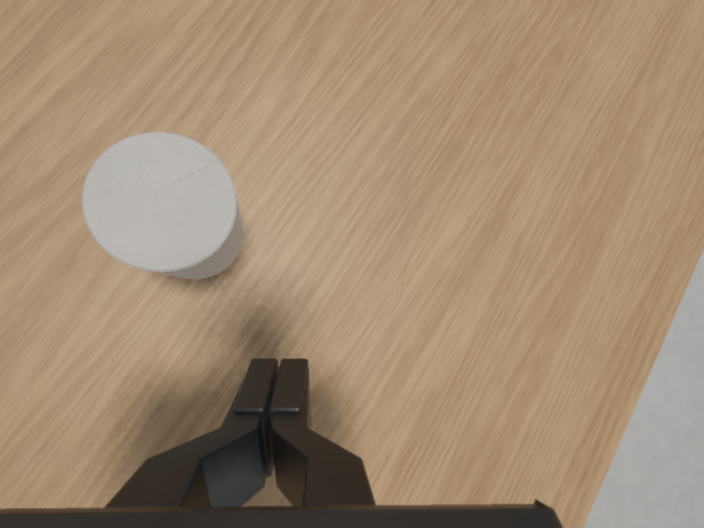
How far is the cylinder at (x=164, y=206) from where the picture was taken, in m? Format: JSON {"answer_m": 0.131}
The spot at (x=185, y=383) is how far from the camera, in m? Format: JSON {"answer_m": 0.197}
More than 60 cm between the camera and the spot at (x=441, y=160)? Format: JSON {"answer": false}
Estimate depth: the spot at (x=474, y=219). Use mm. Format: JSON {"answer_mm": 246}
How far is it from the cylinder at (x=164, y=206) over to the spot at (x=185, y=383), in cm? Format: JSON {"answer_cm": 10.7}
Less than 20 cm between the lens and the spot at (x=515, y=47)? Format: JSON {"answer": false}
